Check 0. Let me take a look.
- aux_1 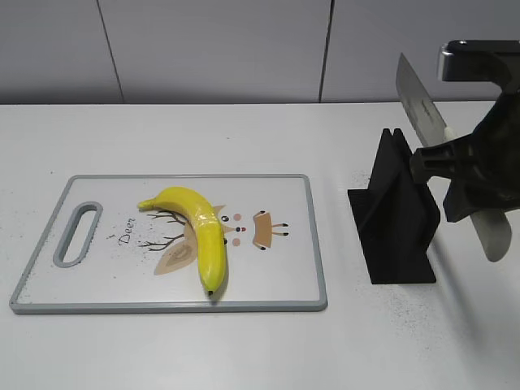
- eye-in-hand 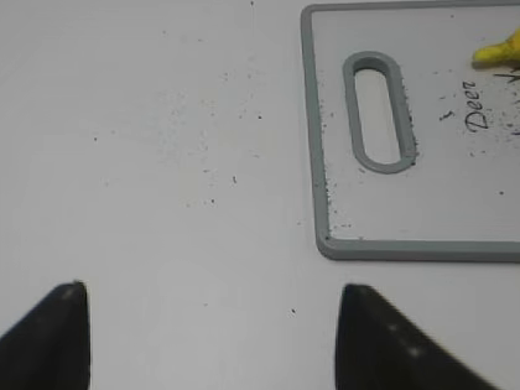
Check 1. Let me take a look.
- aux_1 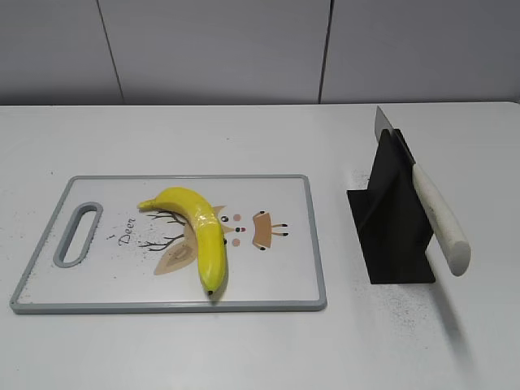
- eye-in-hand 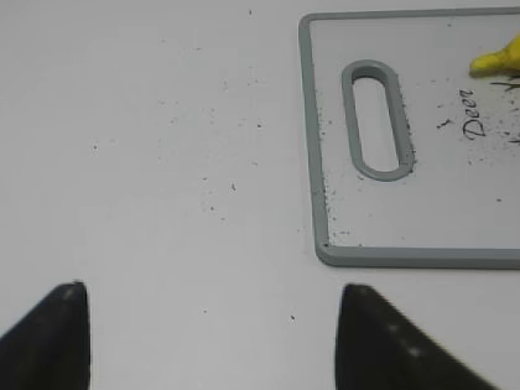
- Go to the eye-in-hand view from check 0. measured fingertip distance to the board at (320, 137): 316 millimeters
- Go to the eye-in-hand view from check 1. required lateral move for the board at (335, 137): right
